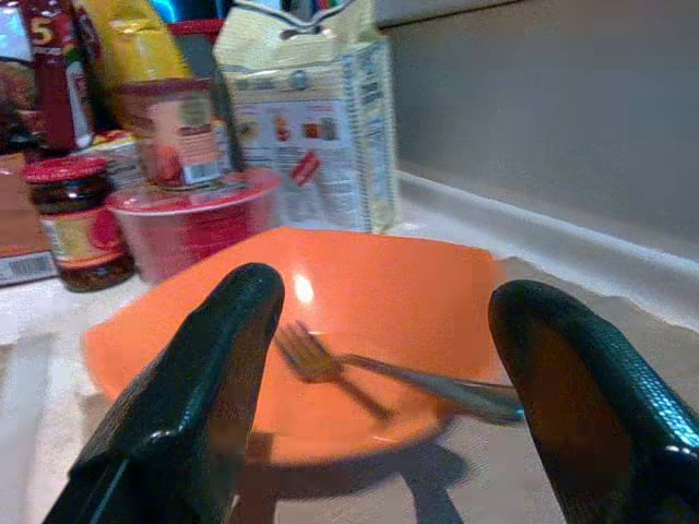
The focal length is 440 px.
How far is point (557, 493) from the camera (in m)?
0.079
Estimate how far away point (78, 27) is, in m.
0.373
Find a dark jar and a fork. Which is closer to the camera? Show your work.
Dark jar: pixel (69, 186), depth ≈ 34.5 cm
Fork: pixel (319, 366), depth ≈ 24.9 cm
Depths: 24.9 < 34.5
Closer to the camera: fork
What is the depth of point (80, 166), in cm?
35.0
